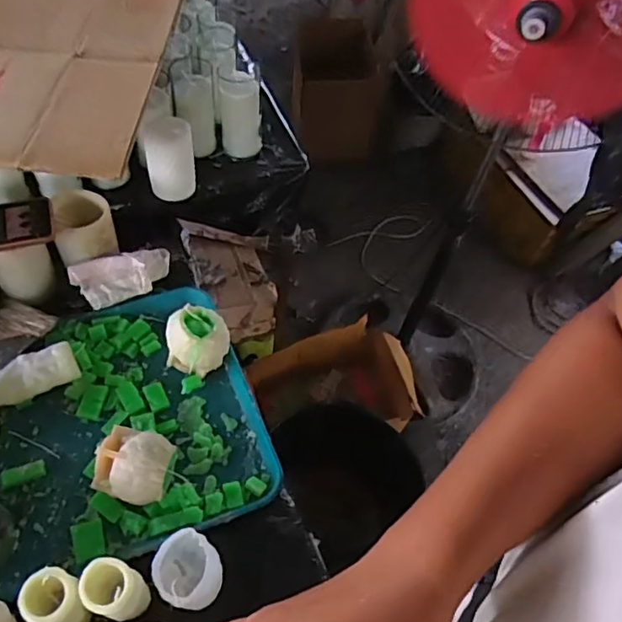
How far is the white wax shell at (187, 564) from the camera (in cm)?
60.8
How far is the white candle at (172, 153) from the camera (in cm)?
84.5
